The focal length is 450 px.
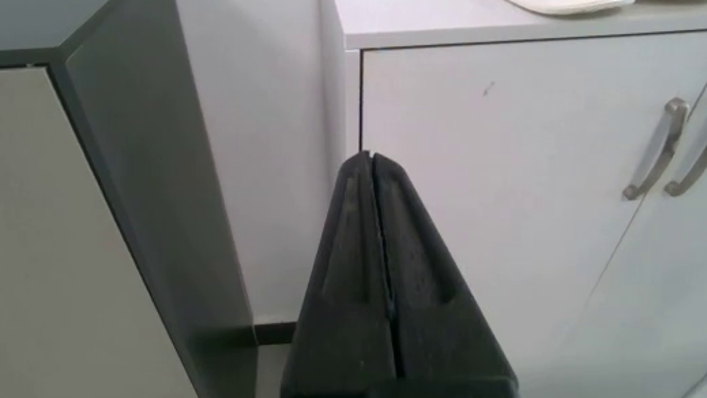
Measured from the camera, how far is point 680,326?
1.760ft

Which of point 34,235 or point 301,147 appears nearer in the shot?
point 34,235

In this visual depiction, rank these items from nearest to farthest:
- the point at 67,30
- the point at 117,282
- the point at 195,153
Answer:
the point at 67,30 → the point at 117,282 → the point at 195,153

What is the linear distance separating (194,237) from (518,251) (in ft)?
1.04

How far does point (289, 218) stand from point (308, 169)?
0.12 m

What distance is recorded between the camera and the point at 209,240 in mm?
533

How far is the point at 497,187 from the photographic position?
321 millimetres

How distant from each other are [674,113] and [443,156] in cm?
14.3

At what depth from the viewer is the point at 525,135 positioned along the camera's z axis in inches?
11.26

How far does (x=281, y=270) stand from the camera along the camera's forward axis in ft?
2.62

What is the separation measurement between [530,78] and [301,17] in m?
0.28

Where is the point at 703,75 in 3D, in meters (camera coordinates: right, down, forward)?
(0.208, -0.073, 0.268)

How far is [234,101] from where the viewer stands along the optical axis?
0.52m

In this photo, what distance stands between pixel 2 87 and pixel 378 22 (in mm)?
193

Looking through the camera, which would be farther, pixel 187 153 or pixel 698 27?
pixel 187 153

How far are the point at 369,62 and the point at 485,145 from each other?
0.340ft

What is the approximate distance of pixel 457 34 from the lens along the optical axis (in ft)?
0.74

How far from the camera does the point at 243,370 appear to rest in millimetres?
736

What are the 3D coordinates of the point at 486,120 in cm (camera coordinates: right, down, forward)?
(8.0, -4.7, 27.1)

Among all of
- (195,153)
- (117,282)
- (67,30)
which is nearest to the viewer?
(67,30)

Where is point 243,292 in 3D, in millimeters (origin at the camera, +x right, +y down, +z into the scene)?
(-192, 162, 772)

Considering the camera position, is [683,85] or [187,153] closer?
[683,85]

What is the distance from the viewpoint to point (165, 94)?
0.38m
